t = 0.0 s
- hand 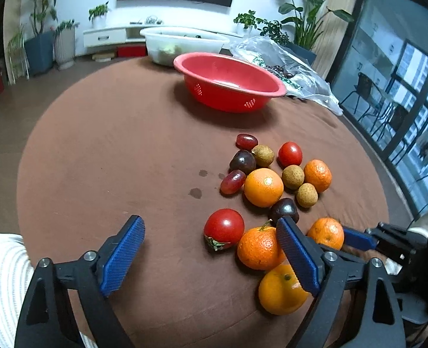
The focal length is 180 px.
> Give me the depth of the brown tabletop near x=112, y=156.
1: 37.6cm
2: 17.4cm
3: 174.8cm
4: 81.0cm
2
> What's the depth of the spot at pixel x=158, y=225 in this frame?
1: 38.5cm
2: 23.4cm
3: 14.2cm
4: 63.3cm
3
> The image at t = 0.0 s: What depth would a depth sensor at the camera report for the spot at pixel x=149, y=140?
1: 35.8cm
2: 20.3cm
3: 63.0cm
2
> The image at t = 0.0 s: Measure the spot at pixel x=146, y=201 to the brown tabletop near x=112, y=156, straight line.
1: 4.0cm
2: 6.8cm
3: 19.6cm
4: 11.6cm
2
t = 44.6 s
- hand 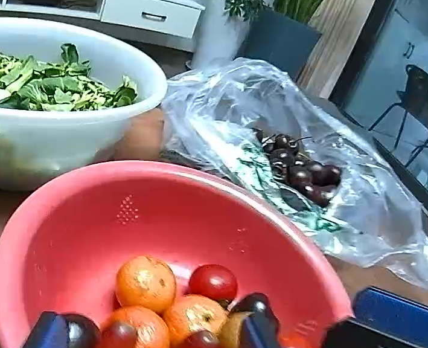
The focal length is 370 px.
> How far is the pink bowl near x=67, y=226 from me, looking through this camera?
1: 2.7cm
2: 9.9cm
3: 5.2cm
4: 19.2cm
4
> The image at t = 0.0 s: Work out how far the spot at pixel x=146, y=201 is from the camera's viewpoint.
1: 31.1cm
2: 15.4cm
2
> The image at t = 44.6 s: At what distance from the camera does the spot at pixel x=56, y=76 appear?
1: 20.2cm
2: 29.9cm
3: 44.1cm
2
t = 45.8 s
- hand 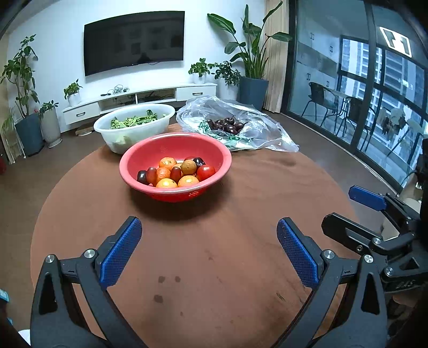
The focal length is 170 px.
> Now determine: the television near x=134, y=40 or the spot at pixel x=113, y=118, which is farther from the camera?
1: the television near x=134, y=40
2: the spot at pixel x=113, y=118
1
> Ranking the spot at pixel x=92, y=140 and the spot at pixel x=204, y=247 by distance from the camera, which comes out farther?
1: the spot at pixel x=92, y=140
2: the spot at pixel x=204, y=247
1
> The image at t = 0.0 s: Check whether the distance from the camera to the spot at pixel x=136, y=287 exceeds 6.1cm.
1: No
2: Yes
2
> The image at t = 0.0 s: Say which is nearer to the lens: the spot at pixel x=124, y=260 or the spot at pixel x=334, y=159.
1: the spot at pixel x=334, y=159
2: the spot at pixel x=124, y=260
2
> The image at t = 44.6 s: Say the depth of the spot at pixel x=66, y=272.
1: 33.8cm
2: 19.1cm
2
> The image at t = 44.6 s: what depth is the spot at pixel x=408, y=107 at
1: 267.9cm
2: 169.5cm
1
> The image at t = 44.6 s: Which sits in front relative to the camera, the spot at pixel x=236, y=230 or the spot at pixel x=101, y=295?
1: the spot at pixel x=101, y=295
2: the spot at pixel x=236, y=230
1
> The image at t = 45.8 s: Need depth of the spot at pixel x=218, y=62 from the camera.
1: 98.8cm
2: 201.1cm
2
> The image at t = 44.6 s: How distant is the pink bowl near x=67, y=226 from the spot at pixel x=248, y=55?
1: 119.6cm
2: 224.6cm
2
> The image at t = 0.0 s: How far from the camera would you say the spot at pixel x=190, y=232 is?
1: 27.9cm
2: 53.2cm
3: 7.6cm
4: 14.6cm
4
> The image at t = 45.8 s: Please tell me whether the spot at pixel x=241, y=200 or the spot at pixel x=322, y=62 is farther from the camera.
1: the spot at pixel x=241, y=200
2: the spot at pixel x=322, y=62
2
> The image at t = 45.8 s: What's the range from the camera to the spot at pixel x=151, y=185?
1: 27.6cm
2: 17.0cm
1
